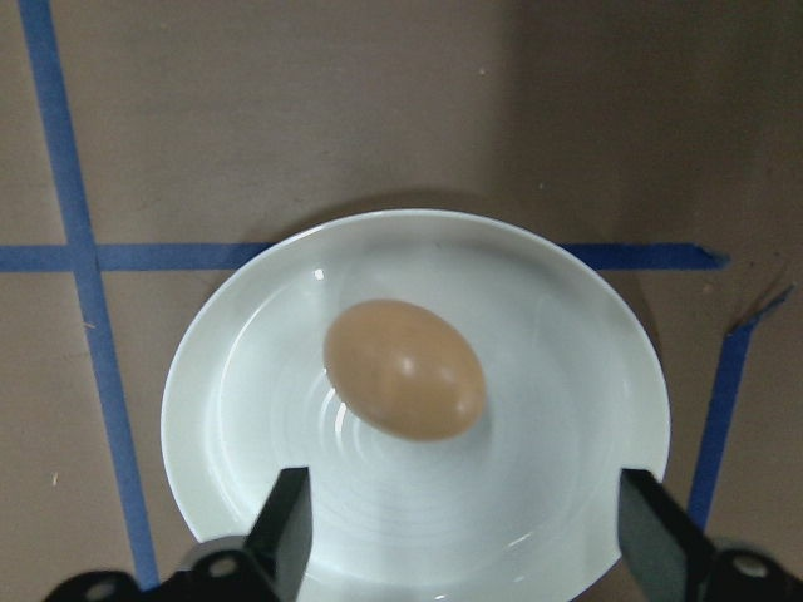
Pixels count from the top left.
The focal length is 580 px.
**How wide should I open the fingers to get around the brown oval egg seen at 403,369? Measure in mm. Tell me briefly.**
It's about 65 millimetres across.

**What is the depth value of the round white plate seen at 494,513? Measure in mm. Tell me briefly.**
238 millimetres or so.

